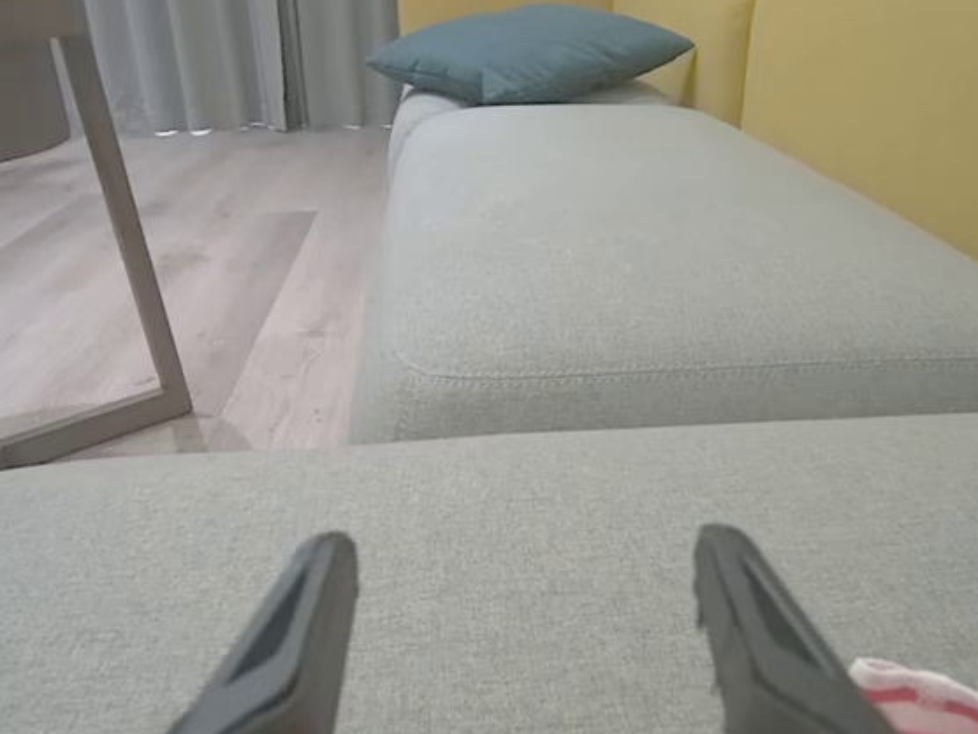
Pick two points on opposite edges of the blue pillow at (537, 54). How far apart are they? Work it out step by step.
Actual size ≈ 65.3 cm
Edges: (366, 60), (690, 49)
Size in pixels = √((690 − 366)² + (60 − 49)²) = 324 px
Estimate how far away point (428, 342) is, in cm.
63.2
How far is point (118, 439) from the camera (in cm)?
119.7
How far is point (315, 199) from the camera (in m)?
2.433
